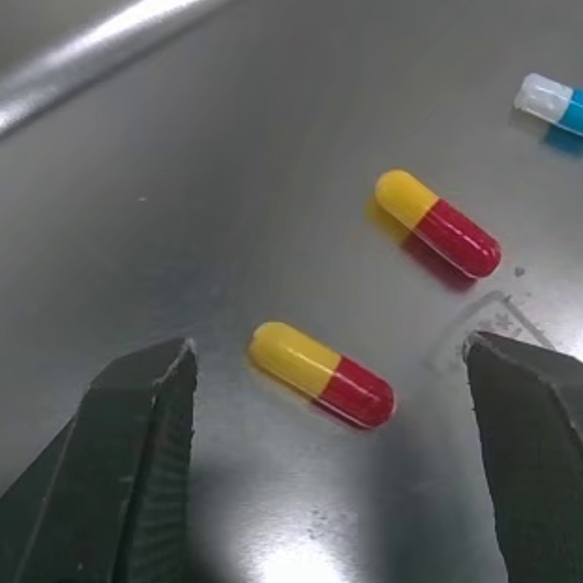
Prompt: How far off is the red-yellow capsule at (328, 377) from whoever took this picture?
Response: 11.0 cm

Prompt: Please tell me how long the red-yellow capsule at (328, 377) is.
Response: 2.3 cm

